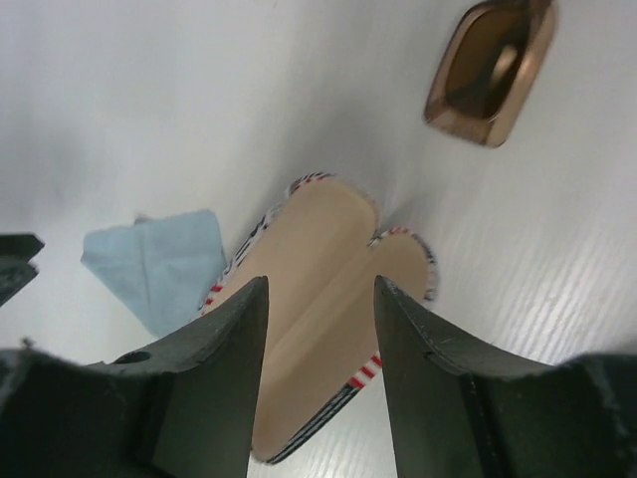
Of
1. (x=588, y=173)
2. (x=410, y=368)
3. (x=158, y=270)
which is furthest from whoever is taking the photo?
(x=158, y=270)

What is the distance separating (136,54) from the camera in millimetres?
268

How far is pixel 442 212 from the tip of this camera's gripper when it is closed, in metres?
0.100

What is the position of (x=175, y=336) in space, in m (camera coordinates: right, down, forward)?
(-0.034, 0.022, 0.090)

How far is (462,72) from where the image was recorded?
0.624 feet

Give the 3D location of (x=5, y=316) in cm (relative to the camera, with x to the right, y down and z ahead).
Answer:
(-29.4, 6.9, 35.7)

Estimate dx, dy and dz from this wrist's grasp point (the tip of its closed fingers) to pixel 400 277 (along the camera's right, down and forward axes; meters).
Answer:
(0.042, 0.002, 0.054)

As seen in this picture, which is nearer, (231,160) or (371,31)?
(371,31)

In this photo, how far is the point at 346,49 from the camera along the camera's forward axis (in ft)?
0.723

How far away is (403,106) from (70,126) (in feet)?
0.836

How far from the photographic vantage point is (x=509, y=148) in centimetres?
20.0

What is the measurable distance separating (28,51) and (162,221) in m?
0.178

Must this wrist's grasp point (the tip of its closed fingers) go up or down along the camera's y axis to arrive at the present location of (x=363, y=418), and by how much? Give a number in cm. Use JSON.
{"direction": "down", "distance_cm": 9.7}

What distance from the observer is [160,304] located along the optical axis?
29.1 cm

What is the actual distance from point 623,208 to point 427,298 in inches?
4.07

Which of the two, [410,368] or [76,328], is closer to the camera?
[410,368]

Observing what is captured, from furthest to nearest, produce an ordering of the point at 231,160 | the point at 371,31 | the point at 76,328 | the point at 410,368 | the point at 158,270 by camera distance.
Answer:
the point at 76,328, the point at 158,270, the point at 231,160, the point at 371,31, the point at 410,368

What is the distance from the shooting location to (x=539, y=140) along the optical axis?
0.195 m

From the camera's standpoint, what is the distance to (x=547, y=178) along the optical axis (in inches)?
7.70

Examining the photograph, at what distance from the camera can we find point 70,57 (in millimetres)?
288

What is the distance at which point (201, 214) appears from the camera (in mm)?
269

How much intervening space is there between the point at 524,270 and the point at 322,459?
180mm

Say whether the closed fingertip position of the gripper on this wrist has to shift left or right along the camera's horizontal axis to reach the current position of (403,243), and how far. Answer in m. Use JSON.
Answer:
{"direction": "right", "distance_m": 0.046}

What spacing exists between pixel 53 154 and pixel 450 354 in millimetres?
346

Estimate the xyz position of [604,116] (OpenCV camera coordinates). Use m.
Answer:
(0.135, -0.060, 0.184)

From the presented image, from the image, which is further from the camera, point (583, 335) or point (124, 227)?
point (124, 227)

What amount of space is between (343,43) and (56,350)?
34.4 centimetres
